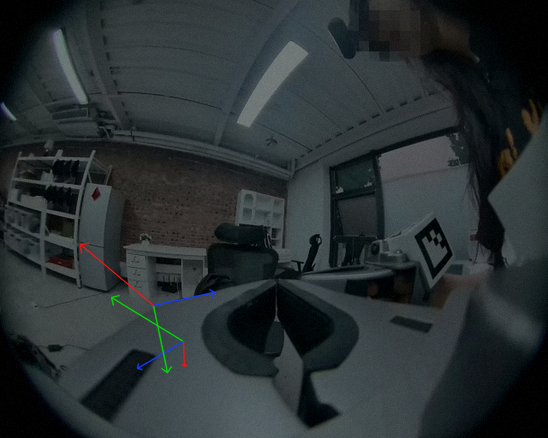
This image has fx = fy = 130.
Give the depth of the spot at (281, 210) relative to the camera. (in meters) 2.8 meters
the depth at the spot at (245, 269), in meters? 0.8 meters
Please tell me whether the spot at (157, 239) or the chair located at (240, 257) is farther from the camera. the spot at (157, 239)
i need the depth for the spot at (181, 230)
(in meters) 2.0 meters
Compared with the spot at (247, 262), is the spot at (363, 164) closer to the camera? no
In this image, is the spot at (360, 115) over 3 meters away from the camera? no
